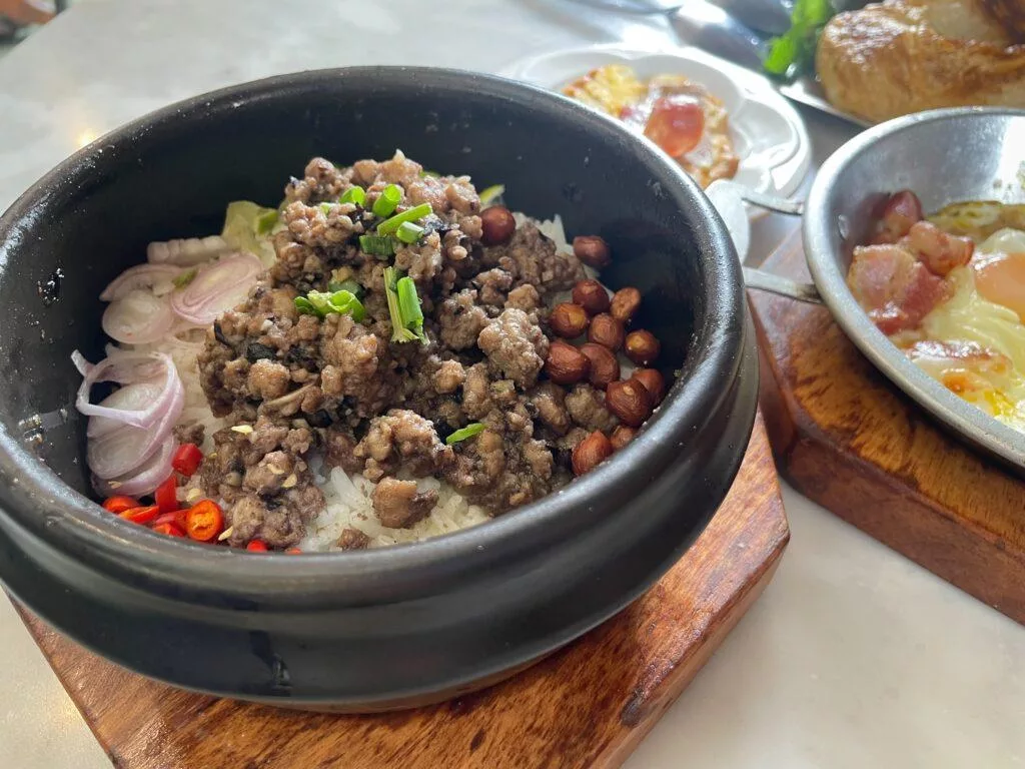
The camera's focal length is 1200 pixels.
Q: Could you check which is nearer to the camera, the white plate or the chopped spring onion at (402,307)?
A: The chopped spring onion.
Q: How far does the camera sit from the sliced shallot at (130,376)? Roughly is fine.
A: 0.34 metres.
